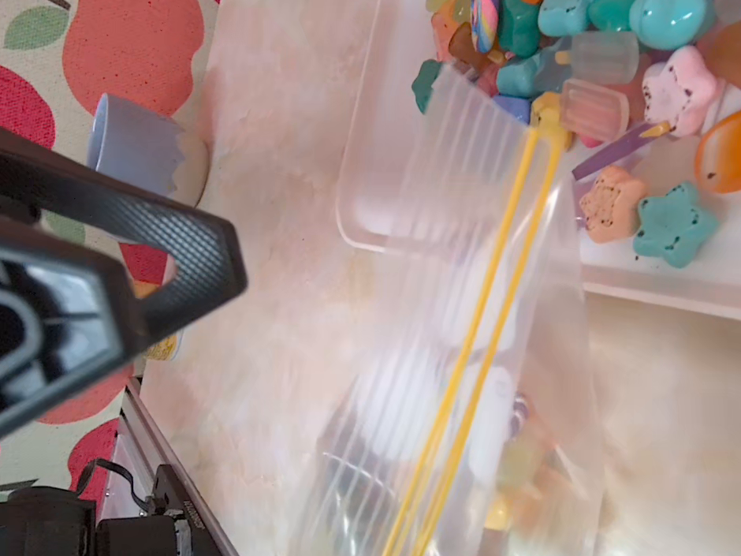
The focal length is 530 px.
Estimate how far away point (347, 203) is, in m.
0.318
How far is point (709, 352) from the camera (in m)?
0.159
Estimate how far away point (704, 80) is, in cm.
15.3
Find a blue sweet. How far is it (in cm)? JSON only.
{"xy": [674, 231], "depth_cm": 15.6}
